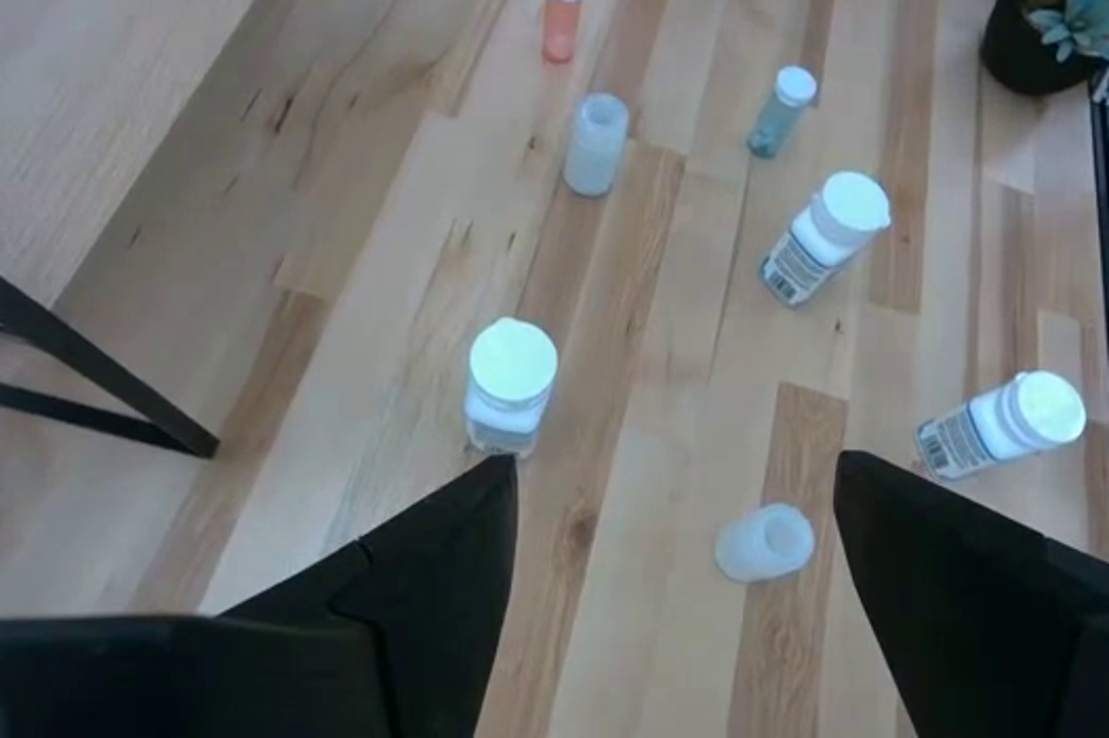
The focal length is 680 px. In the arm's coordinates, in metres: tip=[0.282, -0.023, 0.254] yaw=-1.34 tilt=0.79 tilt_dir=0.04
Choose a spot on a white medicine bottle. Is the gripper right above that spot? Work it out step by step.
White medicine bottle: at (512, 358)
Where the gripper would land: (536, 616)
Gap right in the image ~ -0.024 m
Gap up in the image ~ 0.100 m
Image right, in the arm's axes = (cos(yaw), sin(yaw)) = (cos(-1.34), sin(-1.34)) = (0.229, -0.973)
Image up, in the arm's axes = (-sin(yaw), cos(yaw)) = (0.973, 0.229)
Move = gap right * image right + gap up * image up = -0.024 * (0.229, -0.973) + 0.100 * (0.973, 0.229) = (0.092, 0.046) m
Goal = tip + move = (0.282, -0.023) + (0.092, 0.046) = (0.374, 0.023) m
Length of the move = sqrt(0.092**2 + 0.046**2) = 0.103 m
Lined up (within 0.02 m)? 0.103 >= 0.02, so no
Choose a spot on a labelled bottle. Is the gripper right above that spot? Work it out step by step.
Labelled bottle: at (798, 87)
Where the gripper would land: (536, 616)
Gap right in the image ~ 0.142 m
Gap up in the image ~ 0.311 m
Image right, in the arm's axes = (cos(yaw), sin(yaw)) = (cos(-1.34), sin(-1.34)) = (0.229, -0.973)
Image up, in the arm's axes = (-sin(yaw), cos(yaw)) = (0.973, 0.229)
Move = gap right * image right + gap up * image up = 0.142 * (0.229, -0.973) + 0.311 * (0.973, 0.229) = (0.335, -0.067) m
Goal = tip + move = (0.282, -0.023) + (0.335, -0.067) = (0.617, -0.090) m
Length of the move = sqrt(0.335**2 + (-0.067)**2) = 0.342 m
Lined up (within 0.02 m)? 0.342 >= 0.02, so no
